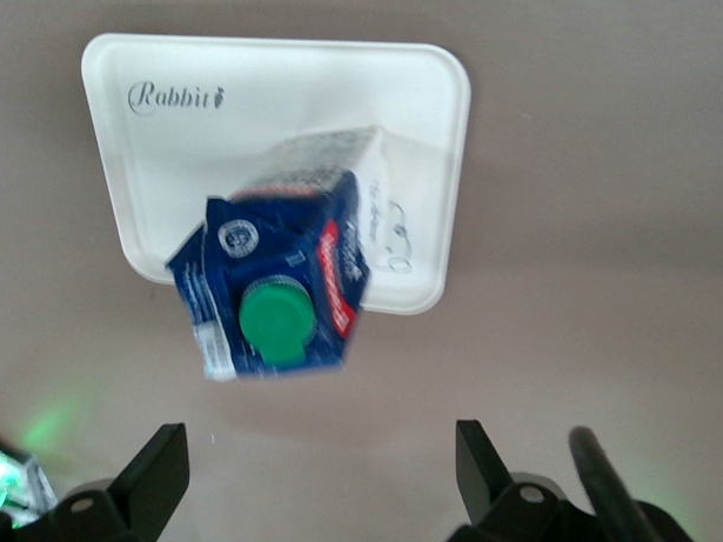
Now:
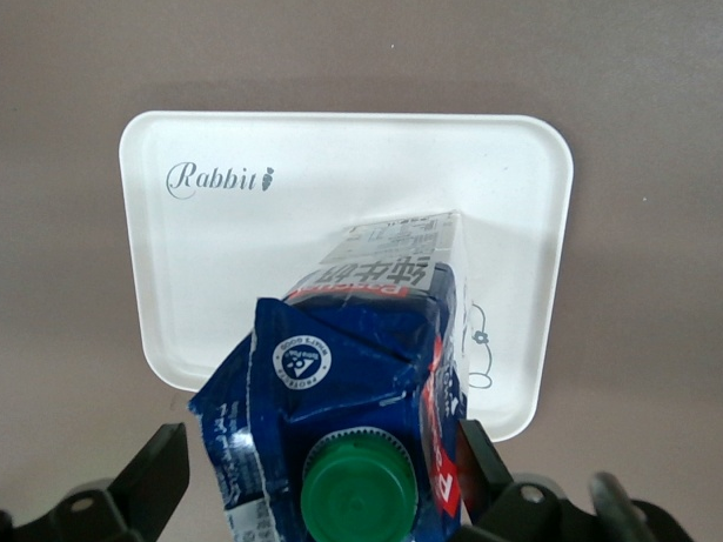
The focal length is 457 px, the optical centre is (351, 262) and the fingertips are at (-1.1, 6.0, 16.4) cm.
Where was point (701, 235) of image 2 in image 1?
[572, 148]
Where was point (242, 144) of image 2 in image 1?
[194, 65]
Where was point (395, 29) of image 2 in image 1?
out of view
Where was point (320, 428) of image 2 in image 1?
[250, 277]
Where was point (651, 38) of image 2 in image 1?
out of view
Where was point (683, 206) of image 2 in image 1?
[559, 124]
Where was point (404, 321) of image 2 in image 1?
[305, 210]
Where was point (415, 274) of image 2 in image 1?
[323, 178]
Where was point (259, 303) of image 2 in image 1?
[208, 202]
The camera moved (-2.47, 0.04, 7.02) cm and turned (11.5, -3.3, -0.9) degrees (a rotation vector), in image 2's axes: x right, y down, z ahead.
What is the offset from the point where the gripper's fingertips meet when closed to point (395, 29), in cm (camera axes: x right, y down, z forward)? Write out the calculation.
In image 1: out of view, so can't triangulate
Depth ≈ 27.2 cm
Right of the camera = (x - centre x) * depth / focal length = (395 - 351) * 27.2 / 457 = 2.6 cm
Down from the camera = (y - centre y) * depth / focal length = (29 - 262) * 27.2 / 457 = -13.9 cm
Offset = (right, down, depth) - fingertips = (2.6, -13.9, 27.2) - (-1.1, 6.0, 16.4) = (3.7, -19.9, 10.8) cm
Between the fingers? no
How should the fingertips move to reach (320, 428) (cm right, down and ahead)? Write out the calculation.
In image 1: (250, 277)
Lens distortion: small
With the camera's turn undone = (250, 277) rotated by (-11.5, 3.3, 0.9) degrees = (274, 369)
Shift in y = 369 - 428 = -59 px
Pixels from centre = 369 - 262 = 107 px
Depth = (focal length * move down - pixels from centre * move ahead) / shift = (457 * 0.04 - 107 * 7.02) / (-59) = (18.28 - 751.14) / (-59) = -732.86 / (-59) = 12.4 cm
Right of the camera = (x - centre x) * depth / focal length = (320 - 351) * 12.4 / 457 = -0.8 cm
Down from the camera = (y - centre y) * depth / focal length = (428 - 262) * 12.4 / 457 = 4.5 cm
Offset = (right, down, depth) - fingertips = (-0.8, 4.5, 12.4) - (-1.1, 6.0, 16.4) = (0.3, -1.5, -4.0) cm
Between the fingers? no
